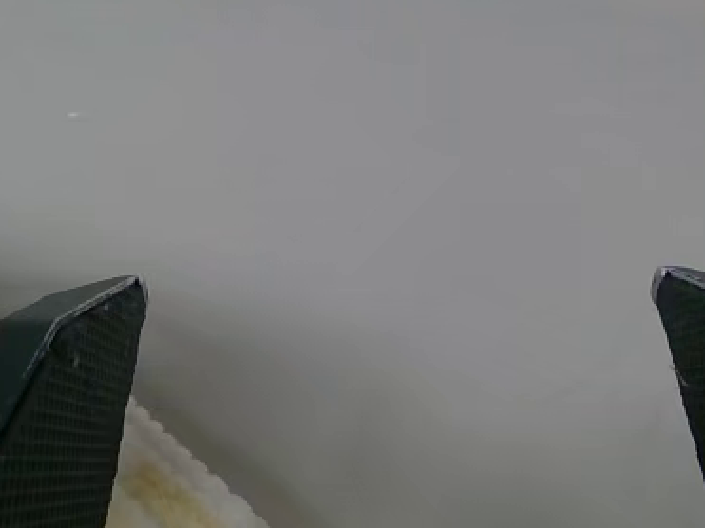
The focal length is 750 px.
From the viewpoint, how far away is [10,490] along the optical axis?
0.209 ft

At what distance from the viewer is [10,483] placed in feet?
0.209

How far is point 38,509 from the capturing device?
0.068 m

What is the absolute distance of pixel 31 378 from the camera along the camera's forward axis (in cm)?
6.9

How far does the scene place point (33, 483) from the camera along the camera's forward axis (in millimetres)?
67

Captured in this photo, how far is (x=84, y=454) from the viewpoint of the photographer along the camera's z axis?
79 mm

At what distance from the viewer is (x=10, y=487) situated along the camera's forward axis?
6.4 centimetres

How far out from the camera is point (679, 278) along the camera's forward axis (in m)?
0.100

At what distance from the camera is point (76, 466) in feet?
0.253
